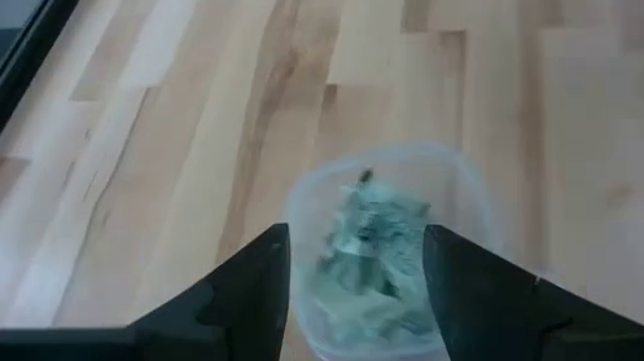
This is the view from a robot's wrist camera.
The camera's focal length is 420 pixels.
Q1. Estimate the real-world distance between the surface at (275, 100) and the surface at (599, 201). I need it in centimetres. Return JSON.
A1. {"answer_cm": 19.7}

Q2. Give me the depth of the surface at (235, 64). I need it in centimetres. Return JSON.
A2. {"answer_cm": 30.8}

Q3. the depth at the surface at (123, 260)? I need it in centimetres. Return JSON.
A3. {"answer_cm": 25.8}

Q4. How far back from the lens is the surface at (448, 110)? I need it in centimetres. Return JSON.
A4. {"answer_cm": 24.9}

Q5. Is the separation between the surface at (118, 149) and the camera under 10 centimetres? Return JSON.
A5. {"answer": false}

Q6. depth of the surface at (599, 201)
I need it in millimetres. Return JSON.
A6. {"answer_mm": 206}

